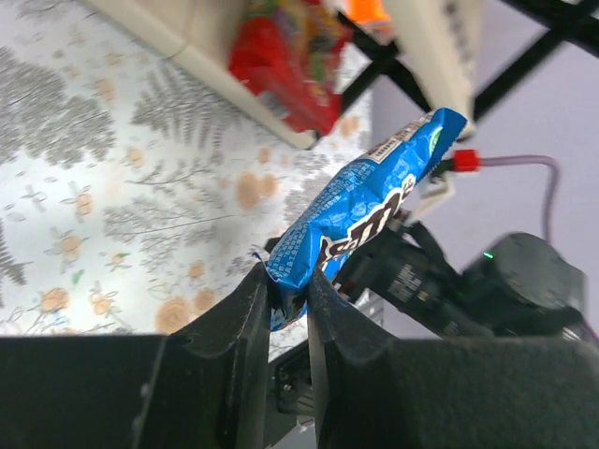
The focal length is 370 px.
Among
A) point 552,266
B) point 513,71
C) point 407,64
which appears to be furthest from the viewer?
point 407,64

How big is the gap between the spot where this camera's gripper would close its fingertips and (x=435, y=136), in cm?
8.7

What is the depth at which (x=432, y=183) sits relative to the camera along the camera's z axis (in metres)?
0.30

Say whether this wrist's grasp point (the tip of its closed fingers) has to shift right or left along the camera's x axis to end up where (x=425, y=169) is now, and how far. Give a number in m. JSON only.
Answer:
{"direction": "right", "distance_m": 0.062}

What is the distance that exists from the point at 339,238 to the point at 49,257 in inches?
9.59

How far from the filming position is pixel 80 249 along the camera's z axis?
0.959ft

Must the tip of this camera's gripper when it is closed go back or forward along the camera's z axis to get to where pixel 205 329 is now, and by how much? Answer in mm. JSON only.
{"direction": "back", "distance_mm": 69}

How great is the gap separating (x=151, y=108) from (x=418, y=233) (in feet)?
0.87

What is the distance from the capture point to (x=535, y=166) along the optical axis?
2.064 ft

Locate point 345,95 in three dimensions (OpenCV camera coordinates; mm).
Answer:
(72, -177, 489)

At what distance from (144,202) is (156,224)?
0.02m

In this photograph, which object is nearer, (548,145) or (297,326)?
(297,326)

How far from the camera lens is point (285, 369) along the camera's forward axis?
528 millimetres

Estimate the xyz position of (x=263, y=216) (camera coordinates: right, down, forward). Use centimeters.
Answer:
(-3.7, -1.5, 47.9)

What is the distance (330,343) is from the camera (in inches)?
2.78

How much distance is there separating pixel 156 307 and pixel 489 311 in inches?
11.35

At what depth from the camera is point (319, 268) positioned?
5.26 inches

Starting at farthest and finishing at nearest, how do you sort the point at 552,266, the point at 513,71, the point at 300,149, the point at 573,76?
the point at 573,76 → the point at 300,149 → the point at 513,71 → the point at 552,266

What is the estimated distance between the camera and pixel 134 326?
33.5 centimetres

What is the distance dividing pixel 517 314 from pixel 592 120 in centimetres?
51.7

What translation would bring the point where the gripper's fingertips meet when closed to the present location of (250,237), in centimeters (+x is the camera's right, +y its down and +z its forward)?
(-5.1, -0.7, 31.1)

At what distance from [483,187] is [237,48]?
0.53 meters

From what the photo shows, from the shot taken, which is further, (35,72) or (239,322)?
(35,72)

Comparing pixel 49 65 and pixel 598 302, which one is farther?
pixel 598 302

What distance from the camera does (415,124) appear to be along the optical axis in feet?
0.53

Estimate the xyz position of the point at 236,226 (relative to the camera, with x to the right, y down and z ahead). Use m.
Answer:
(-0.066, -0.001, 0.438)

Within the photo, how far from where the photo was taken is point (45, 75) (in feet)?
0.87
